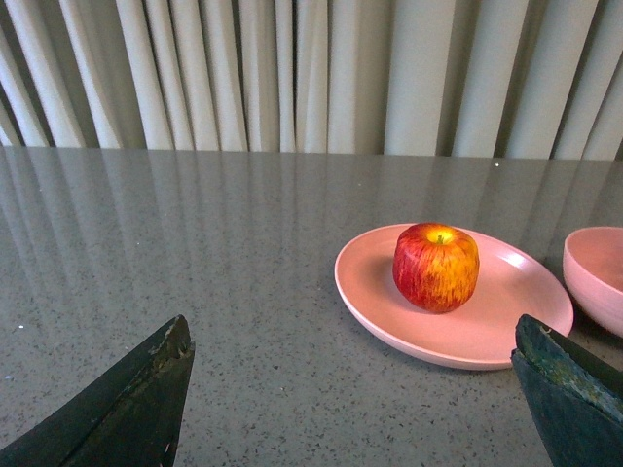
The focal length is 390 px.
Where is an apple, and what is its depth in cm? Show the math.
Pixel: (435, 257)
Edges: (393, 258), (477, 277)
Apparent size = √((477 − 393)² + (277 − 258)²) = 86 px
Physical size ≈ 6.7 cm
Distance = focal length × physical size / apparent size = 390 × 6.7 / 86 = 30.4 cm
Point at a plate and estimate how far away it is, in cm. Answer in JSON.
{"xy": [470, 338], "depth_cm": 30.6}
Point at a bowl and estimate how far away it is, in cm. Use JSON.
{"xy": [594, 248], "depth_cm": 36.6}
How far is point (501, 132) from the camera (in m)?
0.724
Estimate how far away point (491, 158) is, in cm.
72.6
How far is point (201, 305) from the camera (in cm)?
34.0
